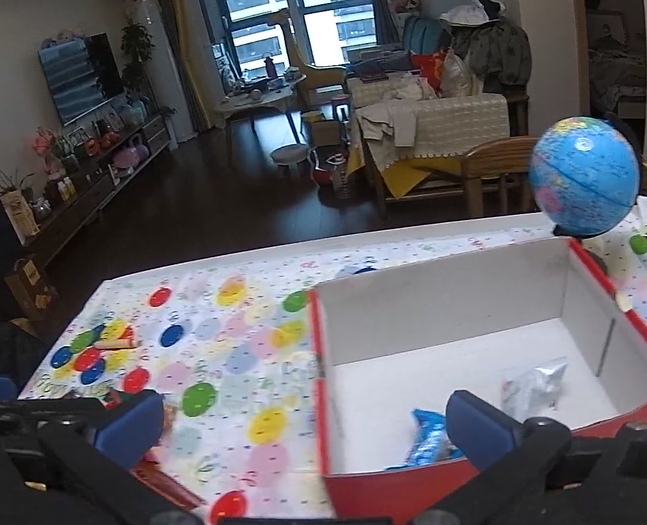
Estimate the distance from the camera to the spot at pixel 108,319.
2.1 ft
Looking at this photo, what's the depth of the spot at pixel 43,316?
7.0 ft
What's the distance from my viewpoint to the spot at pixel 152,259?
8.0 ft
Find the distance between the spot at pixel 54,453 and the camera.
0.2 ft
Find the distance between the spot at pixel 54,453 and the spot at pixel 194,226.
9.0 ft
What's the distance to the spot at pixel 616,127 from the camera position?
1.4 ft
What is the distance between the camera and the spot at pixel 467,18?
6.1 ft
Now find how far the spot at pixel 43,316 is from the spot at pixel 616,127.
8.5 ft
